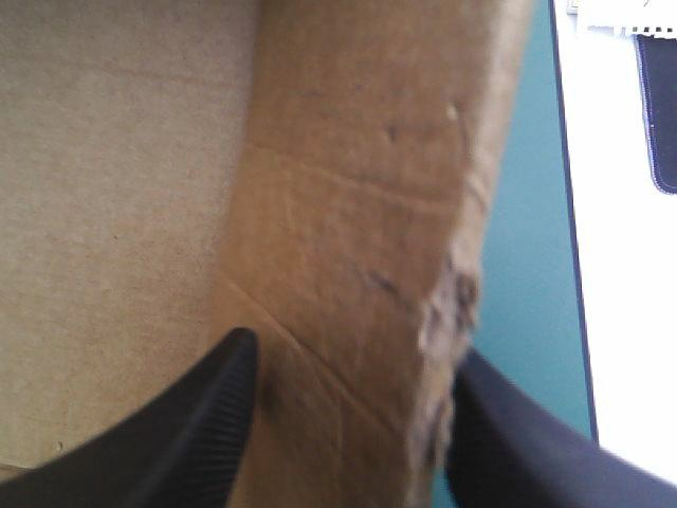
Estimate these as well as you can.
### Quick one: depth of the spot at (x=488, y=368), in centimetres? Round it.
approx. 10 cm

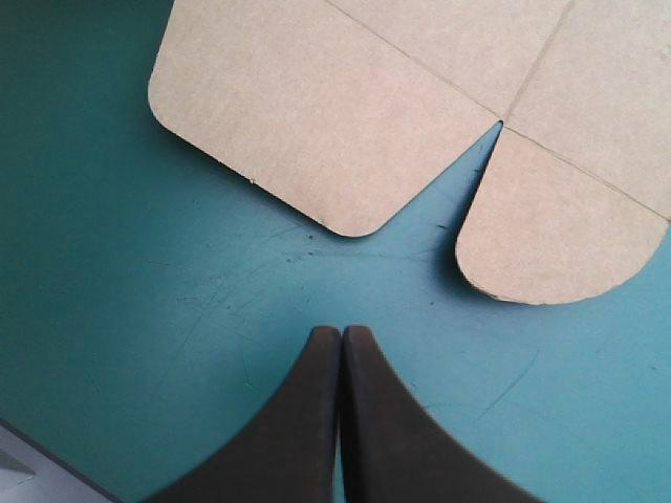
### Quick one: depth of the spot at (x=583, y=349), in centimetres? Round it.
approx. 26 cm

